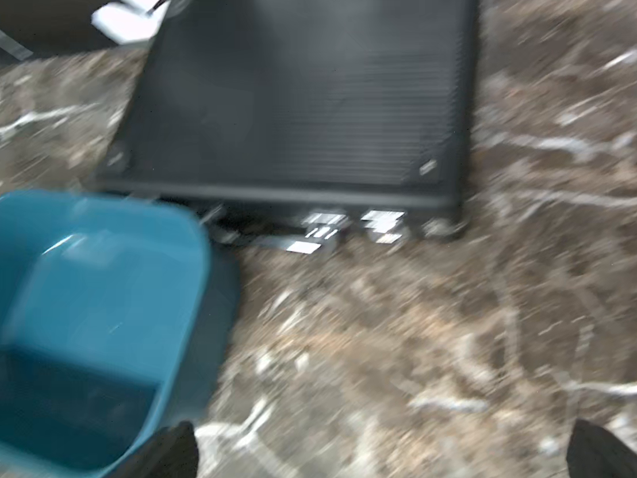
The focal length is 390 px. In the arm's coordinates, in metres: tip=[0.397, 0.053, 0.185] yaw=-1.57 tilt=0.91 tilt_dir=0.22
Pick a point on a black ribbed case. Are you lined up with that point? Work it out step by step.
Black ribbed case: pixel (309, 92)
Spot straight below the gripper: (450, 420)
Gap right in the image ≈ -0.084 m
Gap up in the image ≈ 0.205 m
Image right, in the arm's axes = (cos(yaw), sin(yaw)) = (cos(-1.57), sin(-1.57)) = (0.001, -1.000)
Image up, in the arm's axes = (-sin(yaw), cos(yaw)) = (1.000, 0.001)
Move = gap right × image right + gap up × image up = -0.084 × (0.001, -1.000) + 0.205 × (1.000, 0.001) = (0.205, 0.084) m
Goal = tip + move = (0.397, 0.053) + (0.205, 0.084) = (0.602, 0.137) m
Length of the move = √(0.205² + 0.084²) = 0.222 m
Lined up (within 0.02 m)? 0.222 ≥ 0.02, so no
